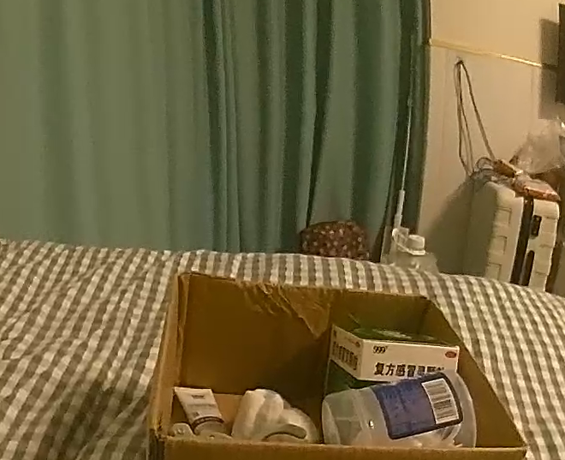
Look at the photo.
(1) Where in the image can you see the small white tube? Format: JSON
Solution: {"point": [199, 408]}
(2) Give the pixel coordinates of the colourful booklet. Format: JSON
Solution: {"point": null}
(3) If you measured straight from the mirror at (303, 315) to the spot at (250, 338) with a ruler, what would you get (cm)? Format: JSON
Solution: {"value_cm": null}
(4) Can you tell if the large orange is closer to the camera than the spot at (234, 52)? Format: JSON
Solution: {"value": null}
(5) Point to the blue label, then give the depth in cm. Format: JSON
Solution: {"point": [401, 408], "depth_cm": 29}
